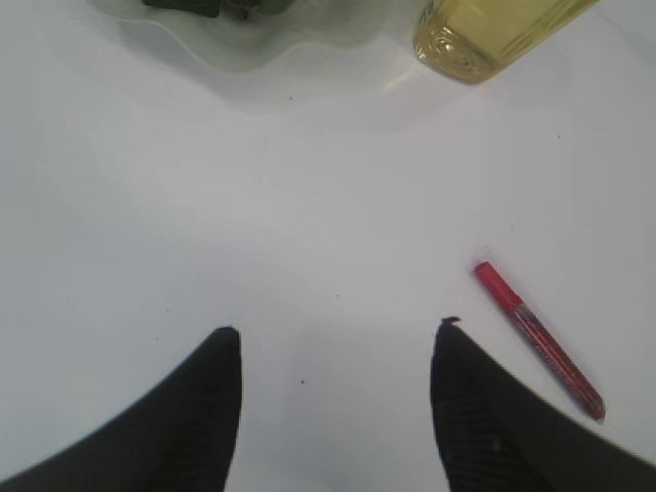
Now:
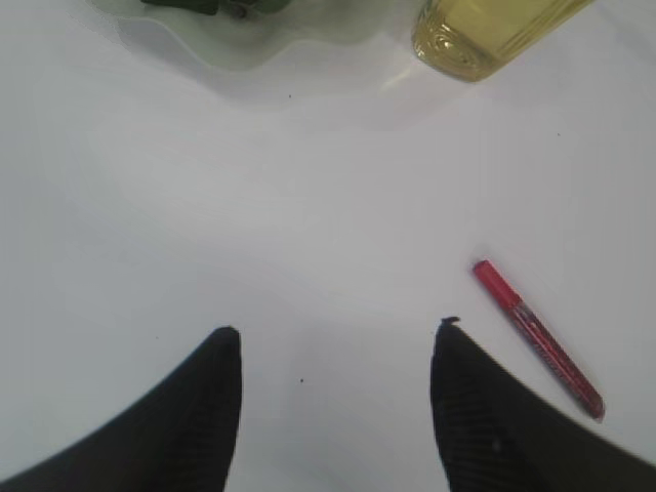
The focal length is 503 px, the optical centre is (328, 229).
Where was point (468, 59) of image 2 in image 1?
[470, 62]
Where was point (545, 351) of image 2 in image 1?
[546, 352]
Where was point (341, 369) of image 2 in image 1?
[342, 371]
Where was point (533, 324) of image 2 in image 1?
[534, 325]
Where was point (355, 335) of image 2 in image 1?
[356, 337]
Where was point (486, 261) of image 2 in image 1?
[487, 263]
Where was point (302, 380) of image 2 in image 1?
[304, 382]
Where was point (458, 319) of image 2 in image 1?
[458, 319]
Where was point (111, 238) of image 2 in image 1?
[113, 239]
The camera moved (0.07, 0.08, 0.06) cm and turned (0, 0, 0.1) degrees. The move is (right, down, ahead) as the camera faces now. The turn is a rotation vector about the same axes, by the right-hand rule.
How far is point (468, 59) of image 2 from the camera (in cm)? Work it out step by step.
Same point in image 1: (470, 62)
Lens distortion: small
With the camera's turn undone = (470, 62) rotated by (0, 0, -0.1) degrees = (470, 62)
Shift in y = 62 − 59 = 3 px, too small to triangulate
Estimated depth ≈ 31.7 cm
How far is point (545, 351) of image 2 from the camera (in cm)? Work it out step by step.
Same point in image 1: (546, 352)
Lens distortion: small
With the camera's turn undone = (546, 352) rotated by (0, 0, -0.1) degrees = (546, 352)
Shift in x = 546 − 545 = 1 px, too small to triangulate
Estimated depth ≈ 32.6 cm
